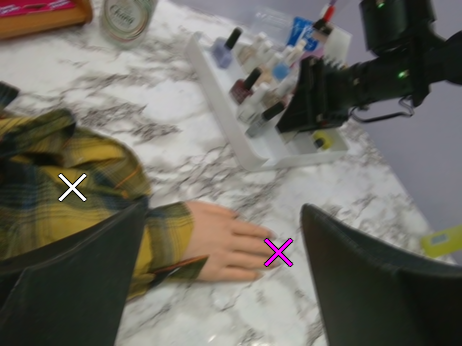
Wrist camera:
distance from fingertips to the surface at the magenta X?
0.231 metres
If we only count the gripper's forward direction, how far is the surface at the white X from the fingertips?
0.054 metres
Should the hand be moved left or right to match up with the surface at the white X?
left
